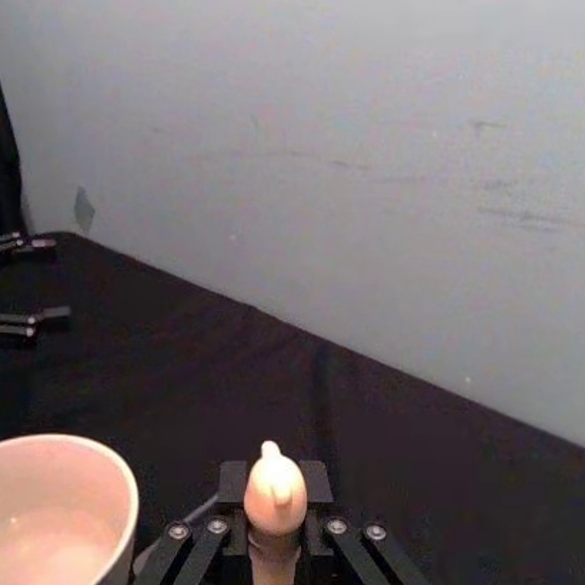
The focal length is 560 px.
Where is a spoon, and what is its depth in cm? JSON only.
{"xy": [273, 491], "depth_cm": 13.6}
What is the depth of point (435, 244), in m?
0.45
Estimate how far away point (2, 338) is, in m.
0.38
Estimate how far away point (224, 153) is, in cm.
58.7
